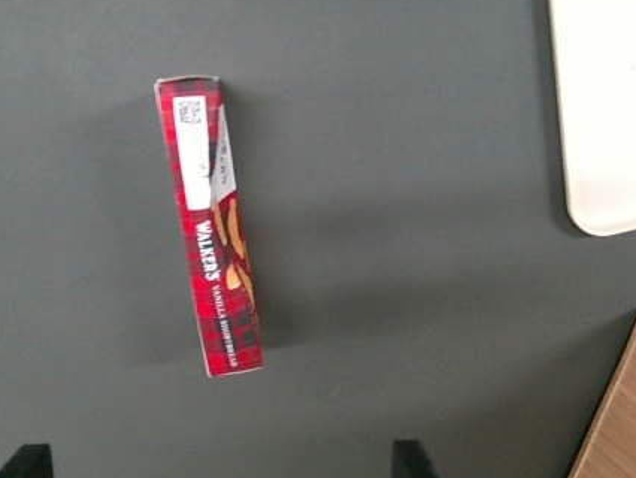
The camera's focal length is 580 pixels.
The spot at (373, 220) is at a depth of 50.9 centimeters.
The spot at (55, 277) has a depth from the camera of 48.1 centimeters.
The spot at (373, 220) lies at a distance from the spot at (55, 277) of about 28.0 centimeters.
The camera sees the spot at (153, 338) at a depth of 50.7 centimeters.
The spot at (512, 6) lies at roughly 48.2 centimeters from the camera.
